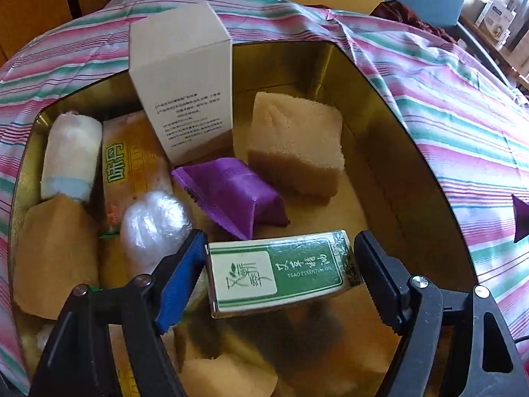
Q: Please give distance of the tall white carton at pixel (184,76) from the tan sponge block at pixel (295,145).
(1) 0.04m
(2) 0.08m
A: (2) 0.08m
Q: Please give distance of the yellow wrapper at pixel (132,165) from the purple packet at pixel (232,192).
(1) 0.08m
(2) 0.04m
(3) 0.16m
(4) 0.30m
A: (1) 0.08m
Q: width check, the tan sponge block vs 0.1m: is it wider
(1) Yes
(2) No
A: (2) No
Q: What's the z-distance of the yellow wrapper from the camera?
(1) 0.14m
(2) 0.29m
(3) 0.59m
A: (1) 0.14m
